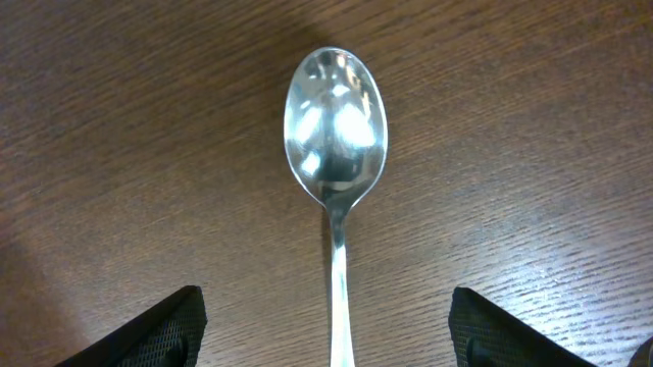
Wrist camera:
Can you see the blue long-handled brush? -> No.
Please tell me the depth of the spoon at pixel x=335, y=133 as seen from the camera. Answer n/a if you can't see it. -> 125 millimetres.
